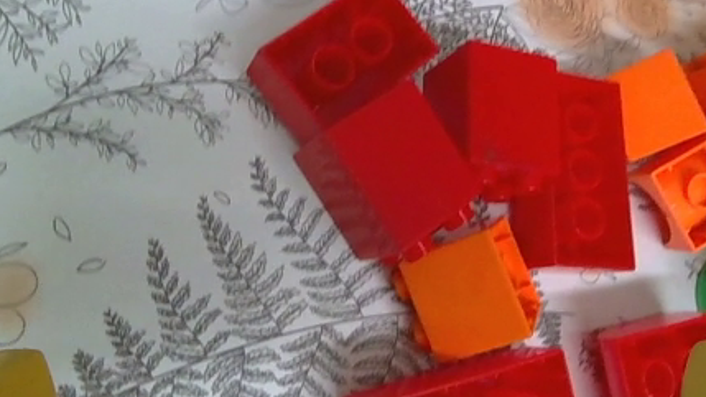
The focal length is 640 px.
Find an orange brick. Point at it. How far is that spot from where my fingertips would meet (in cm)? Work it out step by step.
Where the fingertips would meet: at (370, 374), depth ≈ 9.4 cm
Orange brick: at (665, 114), depth ≈ 22.1 cm
Ahead = object depth - fingertip depth = 22.1 - 9.4 = 12.7 cm
Right of the fingertips ≈ 10.5 cm
Down from the fingertips ≈ -4.3 cm
Straight-line distance = √(ahead² + right² + down²) = √(12.7² + 10.5² + (-4.3)²) = 17.0 cm
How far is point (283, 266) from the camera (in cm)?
18.6
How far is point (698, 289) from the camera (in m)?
0.238
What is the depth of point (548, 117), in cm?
19.5
